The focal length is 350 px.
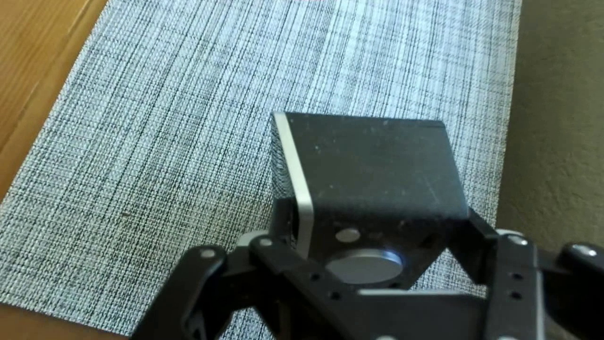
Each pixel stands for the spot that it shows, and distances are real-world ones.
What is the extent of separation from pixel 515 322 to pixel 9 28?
34.0 centimetres

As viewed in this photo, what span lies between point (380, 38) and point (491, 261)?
225 millimetres

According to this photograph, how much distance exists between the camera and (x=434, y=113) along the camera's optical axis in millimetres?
272

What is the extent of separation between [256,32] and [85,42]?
126 millimetres

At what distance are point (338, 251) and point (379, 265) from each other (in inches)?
0.81

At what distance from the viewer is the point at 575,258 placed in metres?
0.11

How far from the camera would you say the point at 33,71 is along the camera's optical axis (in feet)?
0.80

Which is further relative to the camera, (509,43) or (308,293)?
(509,43)

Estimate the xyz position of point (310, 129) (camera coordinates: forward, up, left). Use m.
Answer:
(0.154, 0.019, -0.003)

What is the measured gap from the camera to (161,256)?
225 millimetres

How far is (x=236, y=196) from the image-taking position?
0.24 m

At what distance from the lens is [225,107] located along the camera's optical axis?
9.99 inches

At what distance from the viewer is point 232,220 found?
23.5 centimetres

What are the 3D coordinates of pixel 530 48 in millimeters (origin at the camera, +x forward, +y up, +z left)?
(317, 113, -208)

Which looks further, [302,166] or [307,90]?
[307,90]

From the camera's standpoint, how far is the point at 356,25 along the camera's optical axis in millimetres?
285

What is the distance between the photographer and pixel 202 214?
23.4 centimetres

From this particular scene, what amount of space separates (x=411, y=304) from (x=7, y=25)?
32.2 centimetres

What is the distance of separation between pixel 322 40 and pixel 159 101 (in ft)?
0.44

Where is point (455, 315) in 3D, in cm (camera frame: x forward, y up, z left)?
(8.7, -3.6, -3.8)

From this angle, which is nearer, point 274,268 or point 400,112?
point 274,268

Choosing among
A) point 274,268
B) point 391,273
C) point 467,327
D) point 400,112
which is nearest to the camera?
point 467,327

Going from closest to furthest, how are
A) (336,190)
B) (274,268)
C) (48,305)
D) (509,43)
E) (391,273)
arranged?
(274,268), (336,190), (391,273), (48,305), (509,43)
